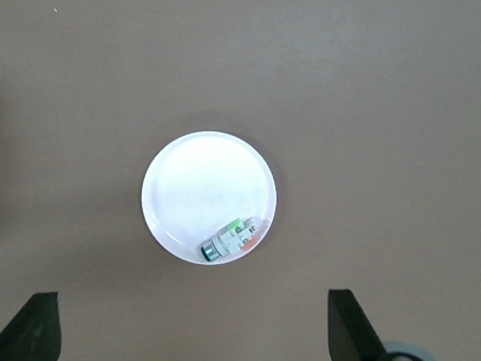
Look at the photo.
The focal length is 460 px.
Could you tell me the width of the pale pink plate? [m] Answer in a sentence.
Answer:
The estimated width of the pale pink plate is 0.186 m.
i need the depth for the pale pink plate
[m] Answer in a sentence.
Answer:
In this image, the depth of the pale pink plate is roughly 0.642 m.
